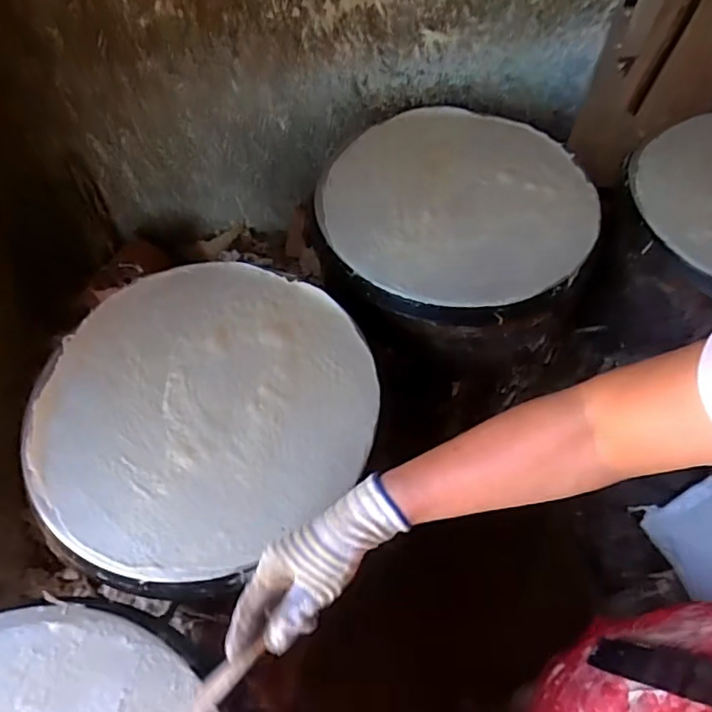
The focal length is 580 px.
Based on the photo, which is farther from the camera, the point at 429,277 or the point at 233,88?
the point at 233,88

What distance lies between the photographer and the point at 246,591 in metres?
0.47

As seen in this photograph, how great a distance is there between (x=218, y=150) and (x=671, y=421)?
898mm

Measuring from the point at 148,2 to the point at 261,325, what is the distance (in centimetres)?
52.0

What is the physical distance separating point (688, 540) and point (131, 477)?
0.78 metres

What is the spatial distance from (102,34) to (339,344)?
1.980 ft

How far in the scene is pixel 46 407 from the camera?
2.000ft

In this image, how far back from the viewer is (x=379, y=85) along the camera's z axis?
0.96 meters

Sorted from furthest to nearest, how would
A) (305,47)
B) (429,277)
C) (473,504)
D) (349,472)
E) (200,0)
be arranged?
(305,47), (200,0), (429,277), (349,472), (473,504)

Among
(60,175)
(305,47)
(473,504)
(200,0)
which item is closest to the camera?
(473,504)

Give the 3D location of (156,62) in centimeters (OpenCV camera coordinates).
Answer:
(-30.4, -44.8, 87.7)

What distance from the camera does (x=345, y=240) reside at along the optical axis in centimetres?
73.6

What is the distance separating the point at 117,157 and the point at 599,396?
92.6cm

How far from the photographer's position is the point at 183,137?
1.00 metres

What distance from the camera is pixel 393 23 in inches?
34.45

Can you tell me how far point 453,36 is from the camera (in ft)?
3.01

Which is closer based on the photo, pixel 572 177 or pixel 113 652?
pixel 113 652

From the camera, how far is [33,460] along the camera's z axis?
0.58m

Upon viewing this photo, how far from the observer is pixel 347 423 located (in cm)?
60.3

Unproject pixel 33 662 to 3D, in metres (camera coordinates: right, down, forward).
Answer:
(-0.278, 0.264, 0.496)

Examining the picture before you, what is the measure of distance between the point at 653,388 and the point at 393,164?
1.795 ft

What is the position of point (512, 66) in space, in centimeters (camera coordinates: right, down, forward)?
(26.1, -48.3, 95.9)
